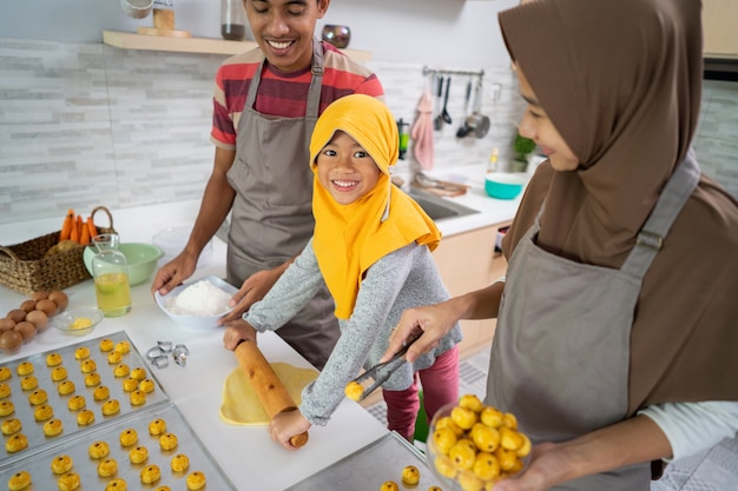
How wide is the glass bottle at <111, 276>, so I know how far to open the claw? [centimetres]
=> About 10.0 centimetres
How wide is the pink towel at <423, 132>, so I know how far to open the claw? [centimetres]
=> About 11.1 centimetres
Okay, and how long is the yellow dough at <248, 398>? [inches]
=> About 10.2 inches
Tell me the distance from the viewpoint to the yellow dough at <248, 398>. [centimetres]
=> About 160.1 centimetres
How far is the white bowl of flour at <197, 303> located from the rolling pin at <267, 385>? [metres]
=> About 0.464 metres
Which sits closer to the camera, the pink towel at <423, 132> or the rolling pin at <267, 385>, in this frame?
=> The rolling pin
